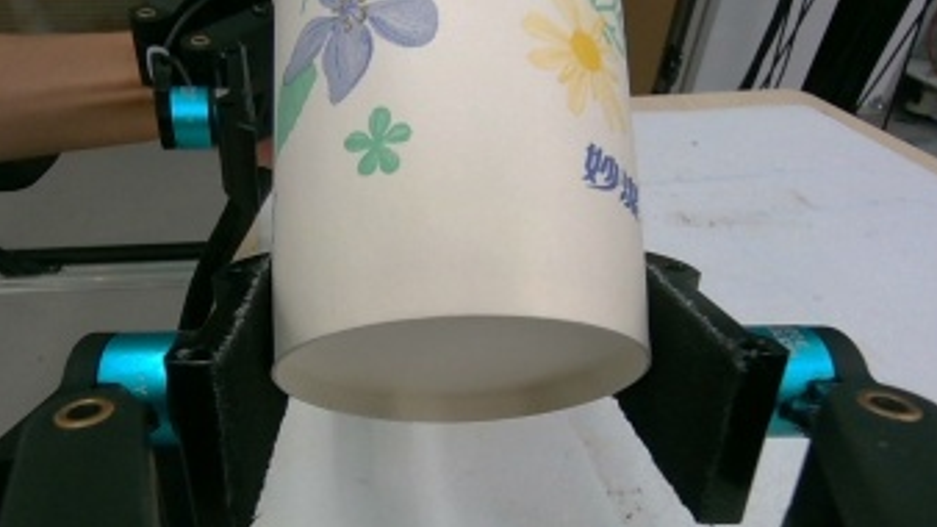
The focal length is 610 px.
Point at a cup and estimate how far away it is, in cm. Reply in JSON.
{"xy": [458, 206], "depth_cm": 7.3}
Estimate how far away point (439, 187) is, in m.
0.073
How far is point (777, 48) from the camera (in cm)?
118.9
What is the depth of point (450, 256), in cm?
7.1
